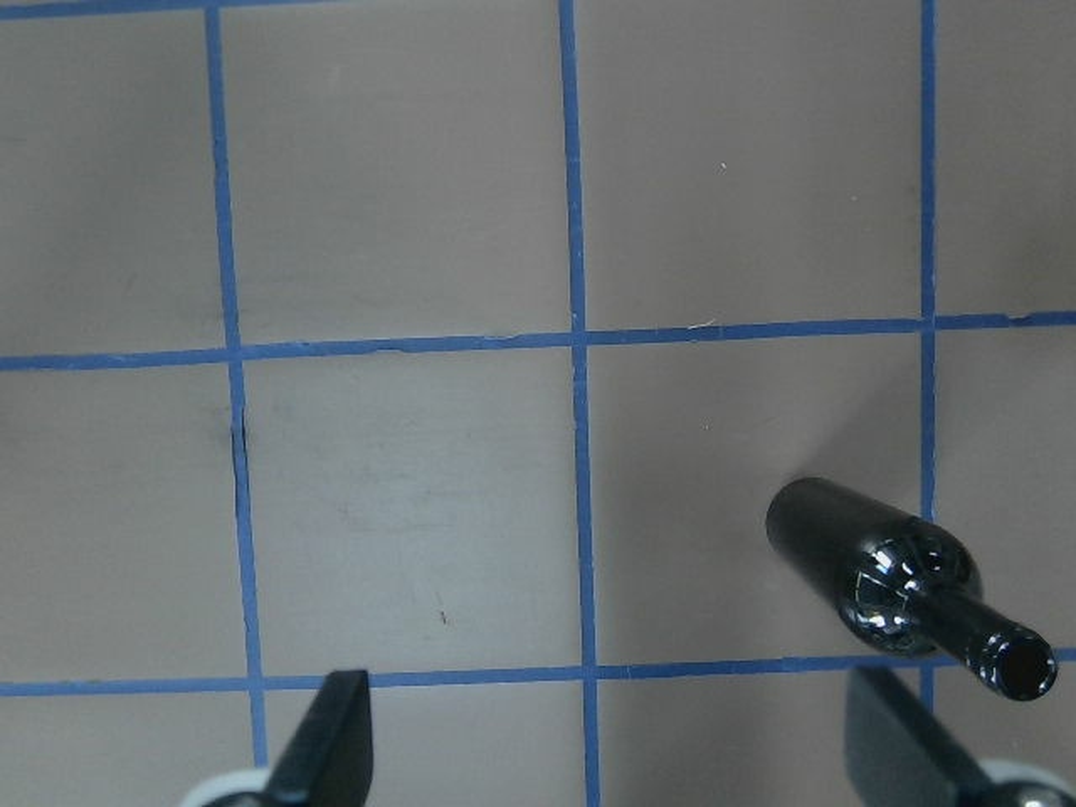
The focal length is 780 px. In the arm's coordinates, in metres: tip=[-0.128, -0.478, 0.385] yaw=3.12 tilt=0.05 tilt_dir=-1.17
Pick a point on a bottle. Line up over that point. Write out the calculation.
Bottle: pixel (898, 579)
Spot straight below the gripper: (571, 453)
Gap right in the image ≈ 0.155 m
Gap up in the image ≈ -0.042 m
Image right, in the arm's axes = (cos(yaw), sin(yaw)) = (cos(3.12), sin(3.12)) = (-1.000, 0.022)
Image up, in the arm's axes = (-sin(yaw), cos(yaw)) = (-0.022, -1.000)
Move = gap right · image right + gap up · image up = 0.155 · (-1.000, 0.022) + (-0.042) · (-0.022, -1.000) = (-0.154, 0.045) m
Goal = tip + move = (-0.128, -0.478) + (-0.154, 0.045) = (-0.282, -0.433) m
Length of the move = √((-0.154)² + 0.045²) = 0.160 m
Lined up before moving (within 0.02 m)? 0.160 ≥ 0.02, so no
